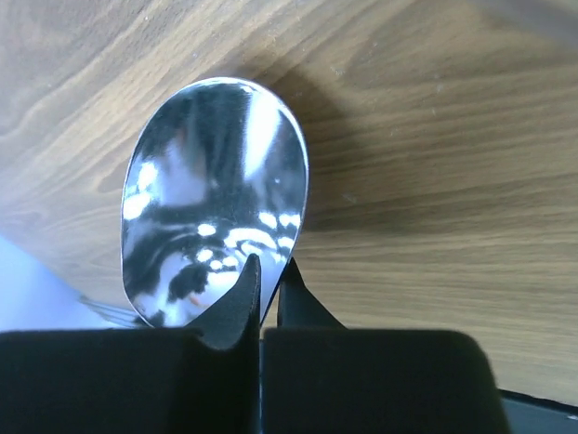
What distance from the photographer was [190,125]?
130mm

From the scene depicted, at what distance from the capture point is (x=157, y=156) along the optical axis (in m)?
0.143

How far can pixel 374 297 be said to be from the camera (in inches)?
6.99

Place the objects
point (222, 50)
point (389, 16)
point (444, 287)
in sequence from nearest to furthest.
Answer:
point (389, 16), point (222, 50), point (444, 287)

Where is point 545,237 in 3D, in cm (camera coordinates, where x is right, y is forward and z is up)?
(7.5, 10.6, -0.6)

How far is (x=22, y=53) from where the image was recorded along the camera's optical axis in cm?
15.1

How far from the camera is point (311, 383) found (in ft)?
0.101

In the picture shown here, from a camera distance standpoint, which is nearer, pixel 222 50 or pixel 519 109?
pixel 519 109

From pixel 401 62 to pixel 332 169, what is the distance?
0.145 feet

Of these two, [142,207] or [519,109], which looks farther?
[142,207]

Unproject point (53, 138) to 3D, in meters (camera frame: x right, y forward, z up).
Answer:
(-0.131, 0.200, 0.043)

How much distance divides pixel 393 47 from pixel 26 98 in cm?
18.3

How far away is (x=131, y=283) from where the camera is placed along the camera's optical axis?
0.156m

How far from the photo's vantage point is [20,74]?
16.5 cm

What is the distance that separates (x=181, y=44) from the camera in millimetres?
111

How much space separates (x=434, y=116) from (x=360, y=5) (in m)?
0.033

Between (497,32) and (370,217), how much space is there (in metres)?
0.072

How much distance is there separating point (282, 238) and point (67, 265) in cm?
43.6

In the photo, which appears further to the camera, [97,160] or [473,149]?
[97,160]

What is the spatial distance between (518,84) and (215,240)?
12.2cm

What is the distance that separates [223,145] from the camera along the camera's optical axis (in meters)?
0.131

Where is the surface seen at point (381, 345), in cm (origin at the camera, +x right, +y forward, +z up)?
(0.8, 3.3, -1.2)

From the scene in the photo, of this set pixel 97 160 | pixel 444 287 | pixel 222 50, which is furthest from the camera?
pixel 97 160
